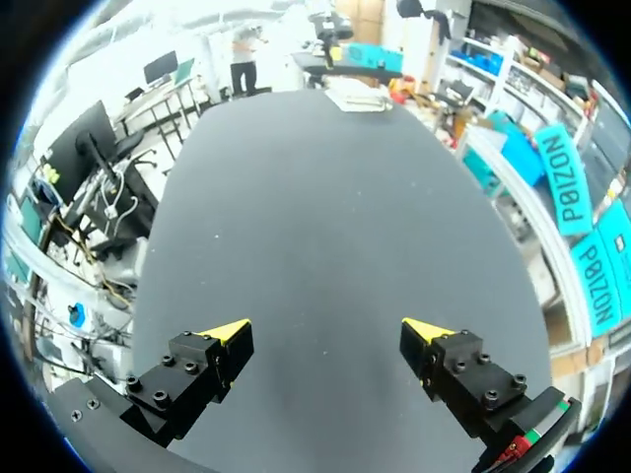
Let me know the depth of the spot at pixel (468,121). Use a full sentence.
The spot at pixel (468,121) sits 144 centimeters from the camera.
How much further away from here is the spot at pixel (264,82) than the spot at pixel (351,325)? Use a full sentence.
From the camera, the spot at pixel (264,82) is more distant than the spot at pixel (351,325) by 195 centimeters.
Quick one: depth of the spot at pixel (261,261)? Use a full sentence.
Measured from the camera, the spot at pixel (261,261) is 26 centimeters away.
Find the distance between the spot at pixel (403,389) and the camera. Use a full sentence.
The spot at pixel (403,389) has a depth from the camera of 18 centimeters.
